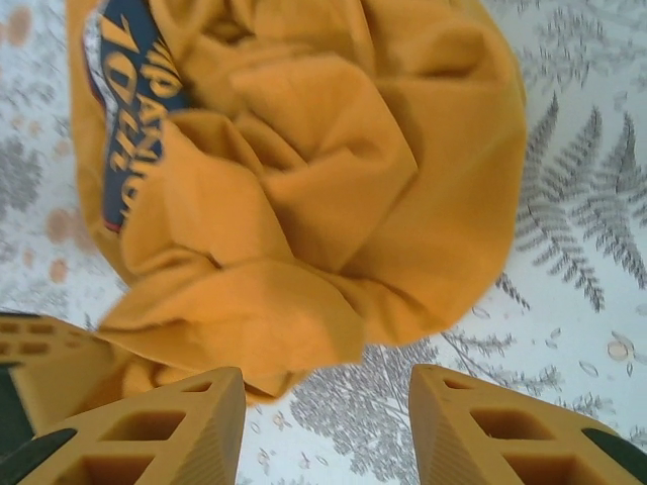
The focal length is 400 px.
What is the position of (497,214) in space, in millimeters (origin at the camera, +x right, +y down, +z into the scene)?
(79, -12, 182)

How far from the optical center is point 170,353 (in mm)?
163

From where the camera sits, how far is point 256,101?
18.5cm

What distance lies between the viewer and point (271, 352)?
5.69 inches

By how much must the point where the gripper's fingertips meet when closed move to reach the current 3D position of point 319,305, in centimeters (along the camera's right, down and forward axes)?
(-0.2, -1.0, 5.5)

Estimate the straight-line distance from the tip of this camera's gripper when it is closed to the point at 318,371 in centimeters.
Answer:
14.8

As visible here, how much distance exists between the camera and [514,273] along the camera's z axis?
0.639 feet

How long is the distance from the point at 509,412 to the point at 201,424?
0.179ft

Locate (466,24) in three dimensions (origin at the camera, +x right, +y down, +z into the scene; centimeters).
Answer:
(5.6, -8.6, 15.6)

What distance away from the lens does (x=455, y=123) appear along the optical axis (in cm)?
16.3

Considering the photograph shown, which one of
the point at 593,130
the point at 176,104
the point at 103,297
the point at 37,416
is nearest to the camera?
the point at 37,416

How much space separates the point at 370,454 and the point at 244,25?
26.4 cm

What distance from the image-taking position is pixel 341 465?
228 millimetres

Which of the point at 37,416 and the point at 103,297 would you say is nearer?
the point at 37,416

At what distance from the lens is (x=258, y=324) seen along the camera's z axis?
14.6cm

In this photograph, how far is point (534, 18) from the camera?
194 mm

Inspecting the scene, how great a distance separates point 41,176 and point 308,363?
341mm

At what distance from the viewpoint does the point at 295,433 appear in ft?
0.79

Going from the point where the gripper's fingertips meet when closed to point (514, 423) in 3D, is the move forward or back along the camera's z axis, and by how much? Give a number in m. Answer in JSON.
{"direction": "back", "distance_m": 0.021}

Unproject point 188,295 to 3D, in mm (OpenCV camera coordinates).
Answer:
(-54, 21, 157)

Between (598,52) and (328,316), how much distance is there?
0.17 metres

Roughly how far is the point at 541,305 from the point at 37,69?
1.466ft

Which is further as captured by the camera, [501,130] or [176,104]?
[176,104]

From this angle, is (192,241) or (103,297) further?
(103,297)

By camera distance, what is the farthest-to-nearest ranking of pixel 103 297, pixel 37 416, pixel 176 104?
pixel 103 297 > pixel 176 104 > pixel 37 416

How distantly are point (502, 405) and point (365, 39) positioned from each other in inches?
6.87

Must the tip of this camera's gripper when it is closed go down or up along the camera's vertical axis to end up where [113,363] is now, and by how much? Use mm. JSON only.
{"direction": "down", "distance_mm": 24}
